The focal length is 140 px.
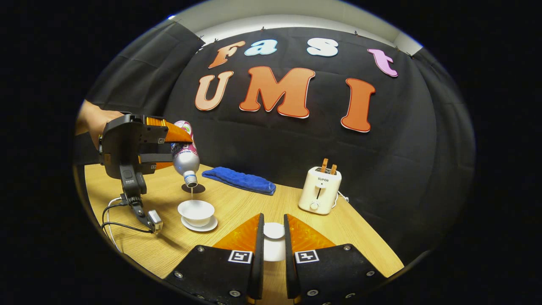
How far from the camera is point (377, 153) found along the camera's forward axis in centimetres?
46.6

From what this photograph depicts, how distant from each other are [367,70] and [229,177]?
912 mm

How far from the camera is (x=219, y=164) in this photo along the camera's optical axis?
0.732 meters

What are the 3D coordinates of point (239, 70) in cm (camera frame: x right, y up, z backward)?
(-19.3, 56.4, -62.6)

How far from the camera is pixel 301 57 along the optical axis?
512 mm

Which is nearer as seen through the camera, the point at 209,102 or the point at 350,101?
the point at 350,101

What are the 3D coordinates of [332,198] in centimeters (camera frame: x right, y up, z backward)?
(19.0, -15.4, -37.8)

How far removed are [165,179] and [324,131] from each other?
742 millimetres

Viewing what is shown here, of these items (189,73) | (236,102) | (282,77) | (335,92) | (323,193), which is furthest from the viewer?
(189,73)

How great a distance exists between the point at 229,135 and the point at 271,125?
0.243m

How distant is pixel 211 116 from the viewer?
70.5 centimetres

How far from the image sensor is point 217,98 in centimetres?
67.8

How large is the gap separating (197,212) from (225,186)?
12.73 inches

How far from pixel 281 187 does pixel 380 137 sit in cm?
55.4

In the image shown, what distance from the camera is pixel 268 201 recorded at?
1.584 ft

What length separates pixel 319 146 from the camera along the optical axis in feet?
1.853

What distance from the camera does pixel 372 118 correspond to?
449 mm

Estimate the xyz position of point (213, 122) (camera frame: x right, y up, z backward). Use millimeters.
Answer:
(-346, 217, -708)

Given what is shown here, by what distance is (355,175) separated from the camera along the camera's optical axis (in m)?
0.525

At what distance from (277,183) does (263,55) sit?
2.745ft

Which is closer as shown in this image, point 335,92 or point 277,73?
point 335,92

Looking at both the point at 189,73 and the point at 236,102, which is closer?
the point at 236,102

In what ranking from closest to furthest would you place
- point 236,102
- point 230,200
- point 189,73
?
point 230,200, point 236,102, point 189,73
